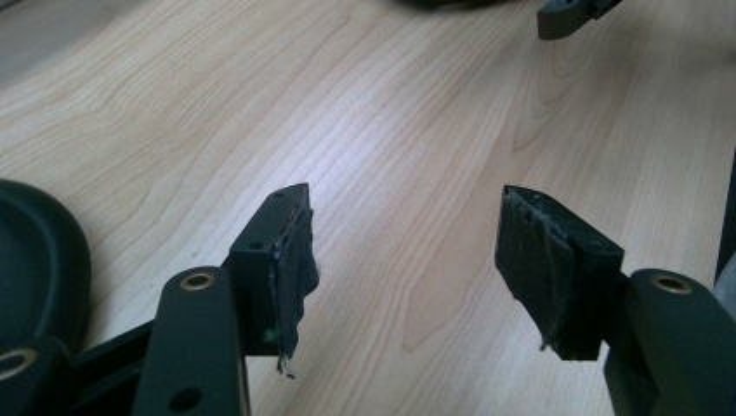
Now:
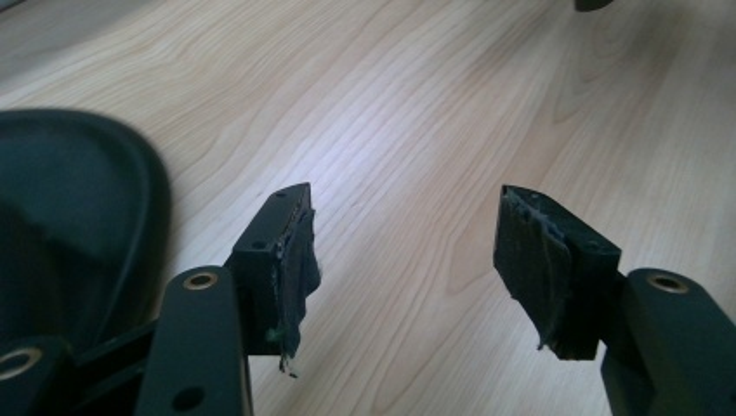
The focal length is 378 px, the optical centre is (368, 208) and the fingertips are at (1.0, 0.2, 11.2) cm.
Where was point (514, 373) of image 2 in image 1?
out of view
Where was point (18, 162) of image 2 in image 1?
out of view
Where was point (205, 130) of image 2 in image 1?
[135, 185]
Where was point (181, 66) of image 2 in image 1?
[107, 114]
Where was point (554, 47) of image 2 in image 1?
[513, 68]
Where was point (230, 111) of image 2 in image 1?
[162, 162]
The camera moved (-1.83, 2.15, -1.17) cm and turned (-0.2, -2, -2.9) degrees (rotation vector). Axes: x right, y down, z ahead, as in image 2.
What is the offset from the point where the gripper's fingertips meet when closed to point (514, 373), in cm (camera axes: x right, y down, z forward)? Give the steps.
Same point in image 1: out of view, so can't triangulate
Estimated depth ≈ 15.9 cm
Right of the camera = (x - centre x) · depth / focal length = (514 - 368) · 15.9 / 378 = 6.1 cm
Down from the camera = (y - centre y) · depth / focal length = (373 - 208) · 15.9 / 378 = 6.9 cm
Offset = (right, down, depth) - fingertips = (6.1, 6.9, 15.9) - (1.0, 0.2, 11.2) = (5.1, 6.7, 4.7) cm
Between the fingers? no
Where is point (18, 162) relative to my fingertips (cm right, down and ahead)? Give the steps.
Same point in image 1: out of view, so can't triangulate
Estimated depth ≈ 14.9 cm
Right of the camera = (x - centre x) · depth / focal length = (18 - 368) · 14.9 / 378 = -13.8 cm
Down from the camera = (y - centre y) · depth / focal length = (162 - 208) · 14.9 / 378 = -1.8 cm
Offset = (right, down, depth) - fingertips = (-13.8, -1.8, 14.9) - (1.0, 0.2, 11.2) = (-14.8, -2.0, 3.7) cm
Between the fingers? no
